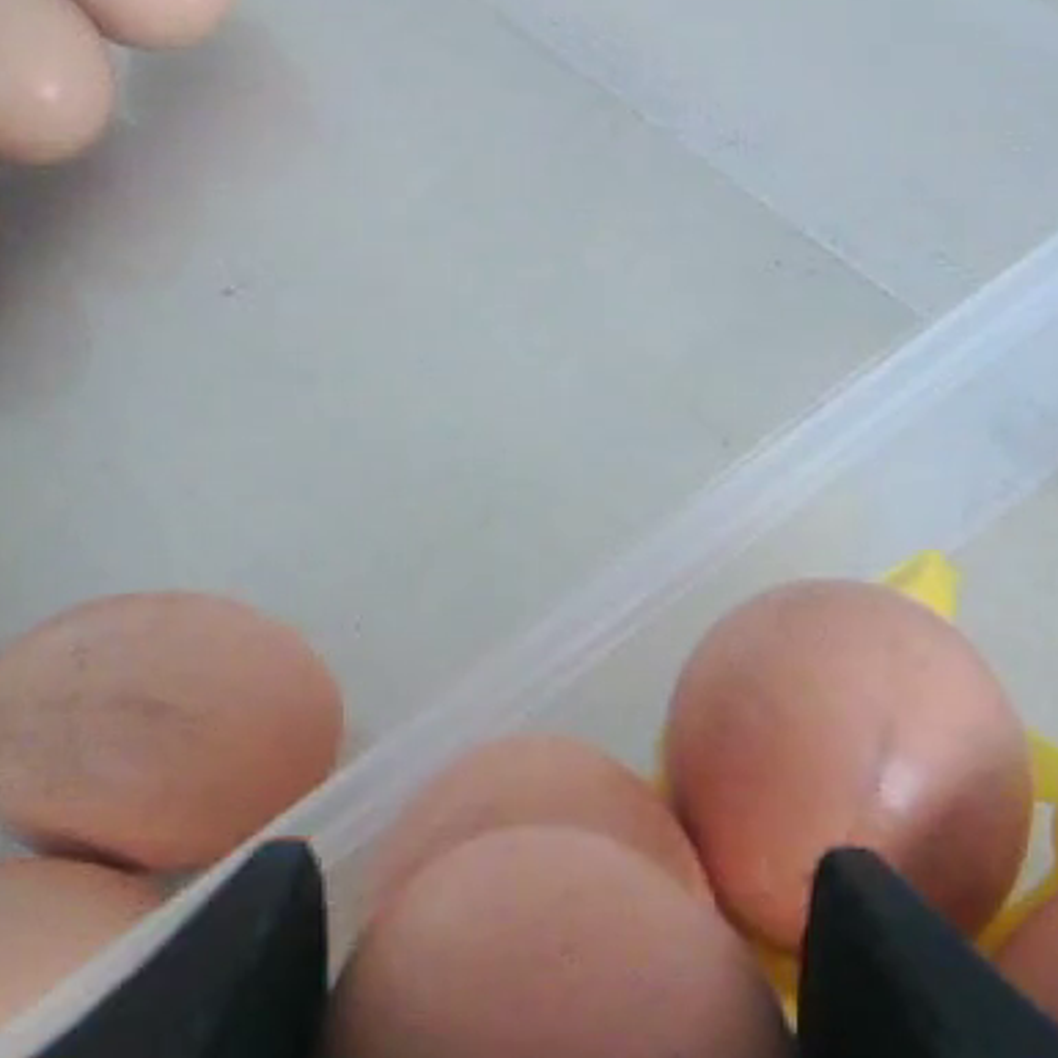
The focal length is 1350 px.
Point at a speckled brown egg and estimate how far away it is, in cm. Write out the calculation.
Pixel: (147, 732)
Edge pixels: (152, 594), (152, 867)
Size in pixels = 867 - 594 = 273 px
Physical size ≈ 4.0 cm
Depth = focal length * physical size / size in pixels = 1350 * 4.0 / 273 = 19.8 cm
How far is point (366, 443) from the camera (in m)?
0.271
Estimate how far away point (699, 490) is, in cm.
24.9
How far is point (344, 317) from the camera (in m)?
0.292
